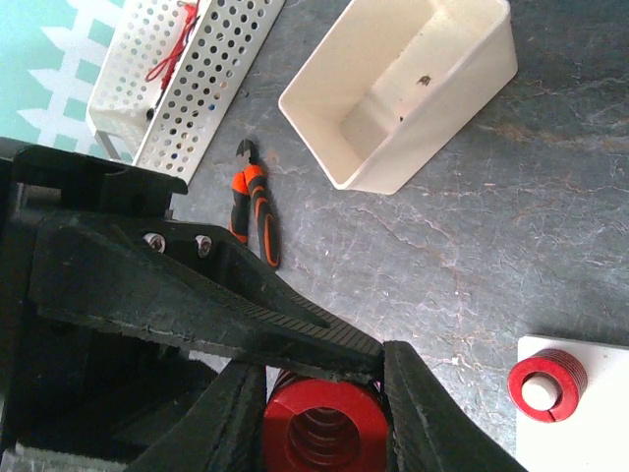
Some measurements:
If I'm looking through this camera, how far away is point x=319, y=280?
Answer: 35.1 cm
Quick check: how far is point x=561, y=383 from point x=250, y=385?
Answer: 16.7 cm
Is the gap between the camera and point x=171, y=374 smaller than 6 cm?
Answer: no
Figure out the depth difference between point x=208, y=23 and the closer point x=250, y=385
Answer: 31.2 cm
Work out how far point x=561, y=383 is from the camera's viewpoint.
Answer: 17.4 cm
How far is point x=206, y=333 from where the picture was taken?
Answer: 8.1 cm
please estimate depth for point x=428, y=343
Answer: 28.2 cm
